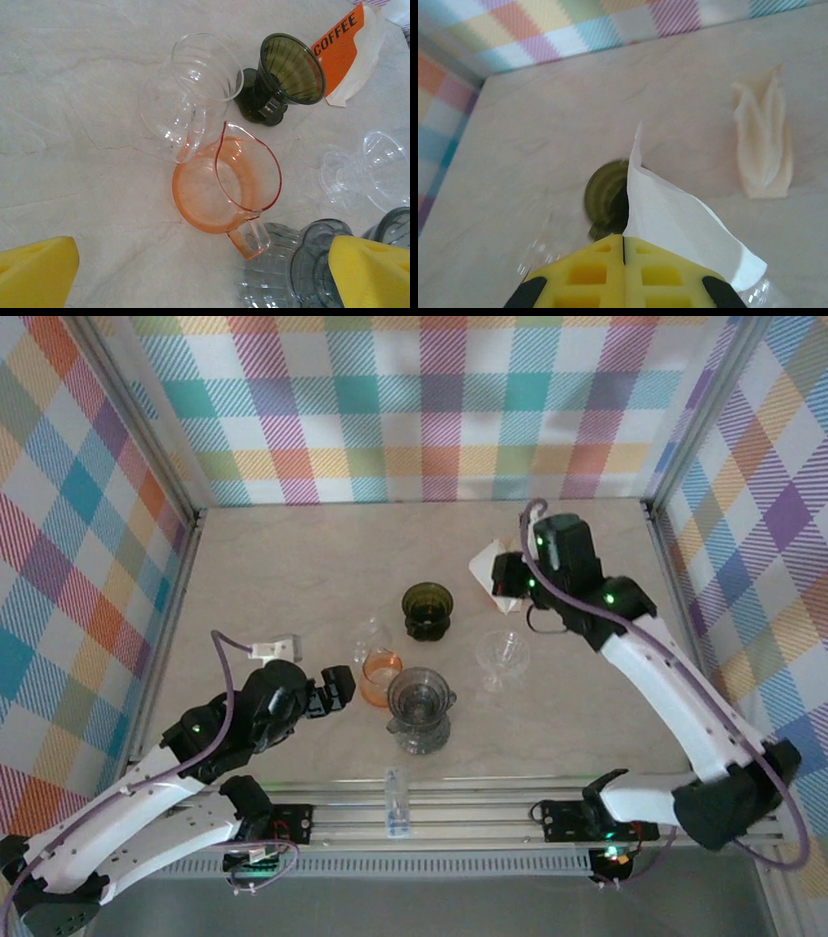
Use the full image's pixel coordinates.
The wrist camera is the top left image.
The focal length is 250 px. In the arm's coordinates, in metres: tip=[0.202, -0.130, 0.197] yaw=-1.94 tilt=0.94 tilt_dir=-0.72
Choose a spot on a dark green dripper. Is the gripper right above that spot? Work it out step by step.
Dark green dripper: at (291, 71)
Where the gripper would land: (123, 257)
Gap right in the image ≈ 0.199 m
Gap up in the image ≈ 0.252 m
Image right, in the arm's axes = (cos(yaw), sin(yaw)) = (cos(-1.94), sin(-1.94)) = (-0.361, -0.933)
Image up, in the arm's axes = (-sin(yaw), cos(yaw)) = (0.933, -0.361)
Move = gap right * image right + gap up * image up = 0.199 * (-0.361, -0.933) + 0.252 * (0.933, -0.361) = (0.163, -0.277) m
Target = tip + move = (0.202, -0.130) + (0.163, -0.277) = (0.365, -0.407) m
Length of the move = sqrt(0.163^2 + (-0.277)^2) = 0.321 m
Lined up (within 0.02 m)? 0.321 >= 0.02, so no
